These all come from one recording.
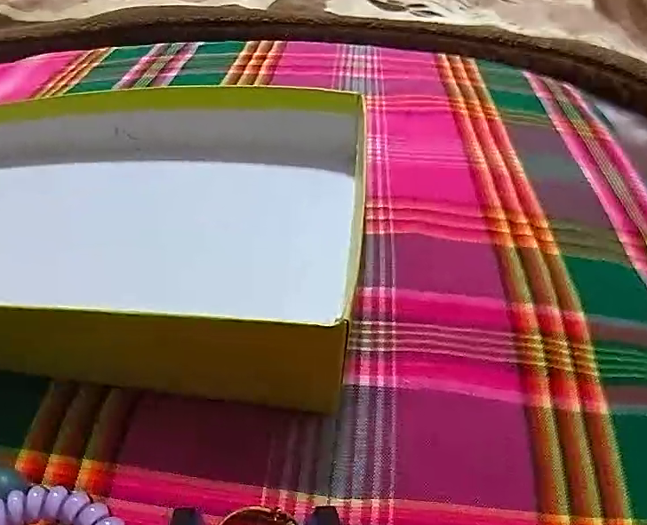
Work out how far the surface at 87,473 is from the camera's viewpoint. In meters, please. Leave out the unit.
0.124

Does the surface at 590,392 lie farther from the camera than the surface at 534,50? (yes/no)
No.

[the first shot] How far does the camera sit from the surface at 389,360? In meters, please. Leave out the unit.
0.160

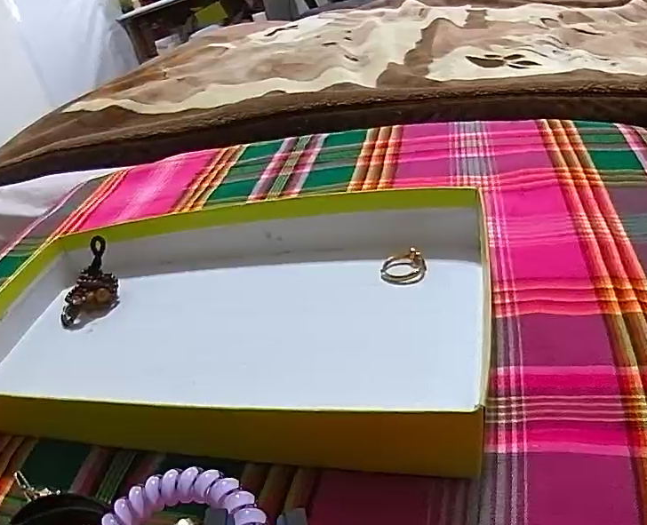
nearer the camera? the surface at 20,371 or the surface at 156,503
surface at 156,503

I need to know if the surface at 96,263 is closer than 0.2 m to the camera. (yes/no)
No.

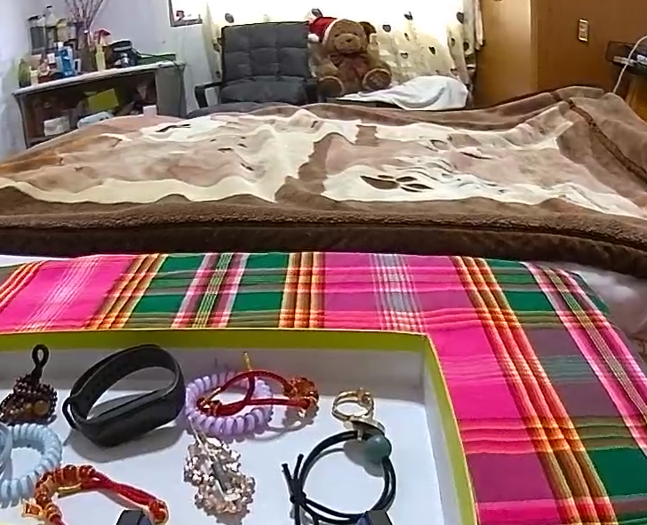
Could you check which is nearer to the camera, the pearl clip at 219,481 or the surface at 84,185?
pearl clip at 219,481

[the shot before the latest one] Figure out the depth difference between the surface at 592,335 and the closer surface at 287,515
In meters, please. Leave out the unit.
0.106

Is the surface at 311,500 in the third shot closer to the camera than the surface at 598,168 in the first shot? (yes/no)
Yes.

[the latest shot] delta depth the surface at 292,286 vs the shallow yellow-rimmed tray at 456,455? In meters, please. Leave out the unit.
0.217

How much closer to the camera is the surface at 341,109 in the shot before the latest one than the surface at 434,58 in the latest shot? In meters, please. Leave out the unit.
1.957

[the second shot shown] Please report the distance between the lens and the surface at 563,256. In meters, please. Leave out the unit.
0.263

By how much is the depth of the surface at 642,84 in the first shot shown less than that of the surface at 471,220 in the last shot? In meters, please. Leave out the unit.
0.124

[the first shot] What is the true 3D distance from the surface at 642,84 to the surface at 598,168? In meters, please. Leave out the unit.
0.321

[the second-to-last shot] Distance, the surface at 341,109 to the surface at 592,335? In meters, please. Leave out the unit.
0.449

